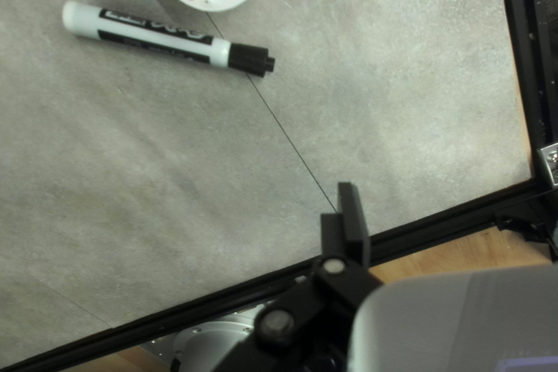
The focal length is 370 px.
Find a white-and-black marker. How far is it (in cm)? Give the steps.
Location: (93, 22)
Opposite edges: (164, 53), (171, 27)
Size in pixels = sqrt((171 - 164)^2 + (53 - 27)^2) = 27 px
True size ≈ 1.5 cm
Depth = focal length * true size / size in pixels = 370 * 1.5 / 27 = 20.6 cm
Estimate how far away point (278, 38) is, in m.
0.228
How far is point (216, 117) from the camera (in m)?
0.254
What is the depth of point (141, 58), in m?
0.227
